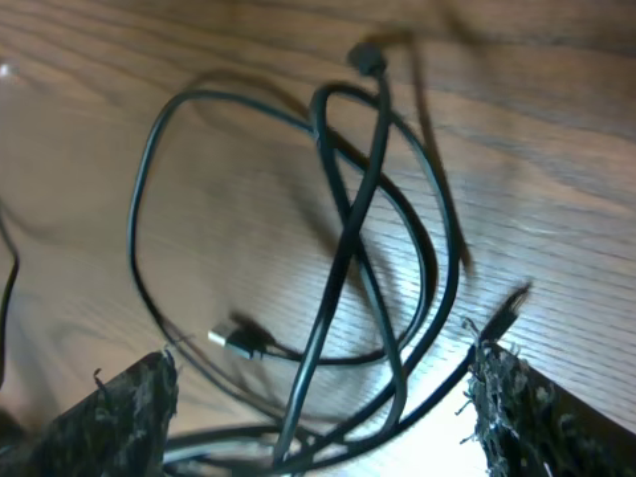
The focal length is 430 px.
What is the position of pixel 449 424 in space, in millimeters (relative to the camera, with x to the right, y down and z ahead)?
(62, 88, 203)

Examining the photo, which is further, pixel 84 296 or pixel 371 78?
pixel 84 296

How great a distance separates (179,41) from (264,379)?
7.83 inches

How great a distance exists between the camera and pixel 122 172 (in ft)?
0.926

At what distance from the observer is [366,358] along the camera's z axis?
218 mm

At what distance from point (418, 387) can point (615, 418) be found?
0.257ft

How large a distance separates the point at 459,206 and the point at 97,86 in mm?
238

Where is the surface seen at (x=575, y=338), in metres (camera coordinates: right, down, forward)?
(0.099, 0.039, 0.166)

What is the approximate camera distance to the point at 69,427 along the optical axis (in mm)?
65

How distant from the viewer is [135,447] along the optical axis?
0.078 meters

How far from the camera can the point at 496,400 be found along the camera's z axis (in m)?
0.079

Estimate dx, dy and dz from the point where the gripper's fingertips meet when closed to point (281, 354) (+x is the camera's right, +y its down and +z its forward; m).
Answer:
(-0.020, 0.032, 0.152)

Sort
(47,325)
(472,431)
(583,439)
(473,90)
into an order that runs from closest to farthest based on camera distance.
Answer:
(583,439)
(472,431)
(473,90)
(47,325)

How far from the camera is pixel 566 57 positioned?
146 mm

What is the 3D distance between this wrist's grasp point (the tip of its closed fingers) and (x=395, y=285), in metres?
0.112

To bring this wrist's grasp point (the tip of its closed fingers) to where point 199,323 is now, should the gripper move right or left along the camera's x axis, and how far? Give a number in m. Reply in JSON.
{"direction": "left", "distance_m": 0.075}

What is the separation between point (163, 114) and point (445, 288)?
0.606ft

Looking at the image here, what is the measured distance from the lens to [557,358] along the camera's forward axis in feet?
0.561

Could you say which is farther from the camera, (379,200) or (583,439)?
(379,200)

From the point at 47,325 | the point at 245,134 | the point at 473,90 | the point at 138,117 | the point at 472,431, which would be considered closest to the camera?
the point at 472,431

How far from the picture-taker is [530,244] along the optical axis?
16.6 cm

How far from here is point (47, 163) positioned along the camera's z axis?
32.6cm

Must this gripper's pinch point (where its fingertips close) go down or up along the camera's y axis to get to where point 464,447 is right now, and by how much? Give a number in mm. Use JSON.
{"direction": "down", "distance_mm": 64}

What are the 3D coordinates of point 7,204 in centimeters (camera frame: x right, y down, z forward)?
(-27.5, -3.0, 37.4)

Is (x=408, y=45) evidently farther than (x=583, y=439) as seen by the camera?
Yes

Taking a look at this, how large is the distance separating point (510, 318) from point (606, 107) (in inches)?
3.36

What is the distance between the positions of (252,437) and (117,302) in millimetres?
143
